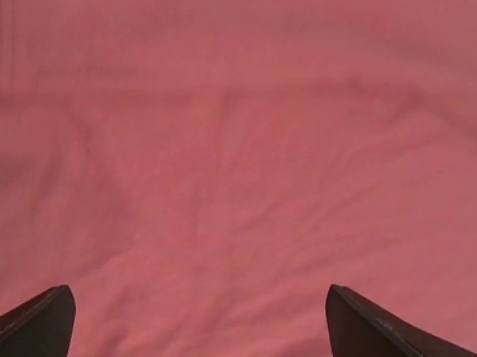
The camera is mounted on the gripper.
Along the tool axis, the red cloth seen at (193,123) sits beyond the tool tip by 13.9 cm.
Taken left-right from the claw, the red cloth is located 0.4 cm to the left.
